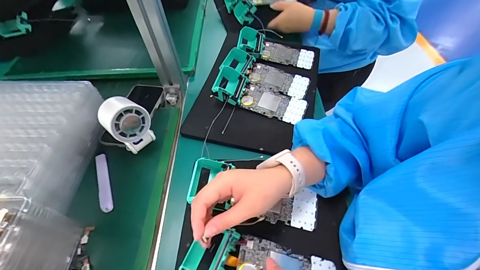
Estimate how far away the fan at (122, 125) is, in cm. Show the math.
Opposite edges: (97, 119), (151, 119)
Real size: about 8.9 cm
Size in pixels = 151 - 97 = 54 px
Focal length: about 230 px
Depth = focal length * real size / size in pixels = 230 * 8.9 / 54 = 37.9 cm
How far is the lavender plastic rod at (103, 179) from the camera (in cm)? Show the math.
Opposite edges: (99, 154), (107, 212)
Real size: about 9.6 cm
Size in pixels = sqrt((107 - 99)^2 + (212 - 154)^2) = 59 px
Depth = focal length * real size / size in pixels = 230 * 9.6 / 59 = 37.4 cm
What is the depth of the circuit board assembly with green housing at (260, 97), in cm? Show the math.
Opposite edges: (217, 75), (307, 103)
Real size: about 18.8 cm
Size in pixels = sqrt((307 - 217)^2 + (103 - 75)^2) = 94 px
Depth = focal length * real size / size in pixels = 230 * 18.8 / 94 = 46.0 cm
